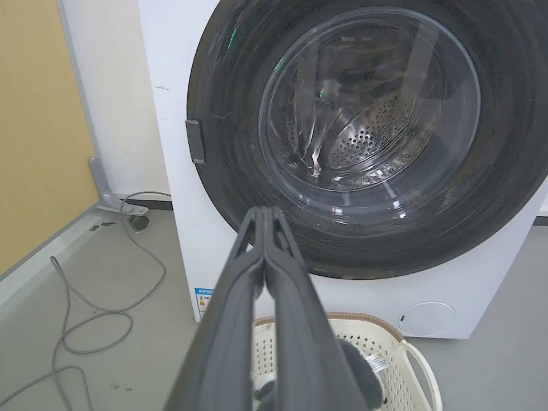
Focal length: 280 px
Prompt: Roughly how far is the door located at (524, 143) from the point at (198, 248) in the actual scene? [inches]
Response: roughly 20.7 inches

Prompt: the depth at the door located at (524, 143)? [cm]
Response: roughly 34.5 centimetres

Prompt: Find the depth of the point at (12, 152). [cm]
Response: roughly 71.1 centimetres

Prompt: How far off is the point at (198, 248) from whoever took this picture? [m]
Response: roughly 0.532 metres

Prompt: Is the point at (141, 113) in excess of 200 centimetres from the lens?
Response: no

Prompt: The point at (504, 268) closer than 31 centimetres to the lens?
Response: no

